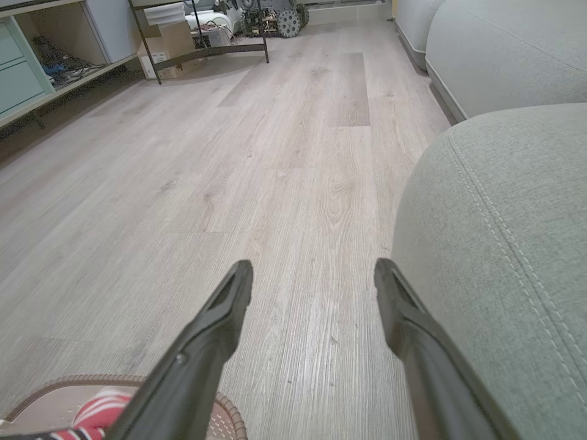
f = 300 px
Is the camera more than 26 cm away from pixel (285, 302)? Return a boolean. True
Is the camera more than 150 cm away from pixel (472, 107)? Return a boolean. False
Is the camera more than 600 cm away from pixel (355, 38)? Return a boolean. False
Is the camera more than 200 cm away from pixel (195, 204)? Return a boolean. False
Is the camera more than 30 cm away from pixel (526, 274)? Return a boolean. False
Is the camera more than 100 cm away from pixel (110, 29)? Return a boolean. True
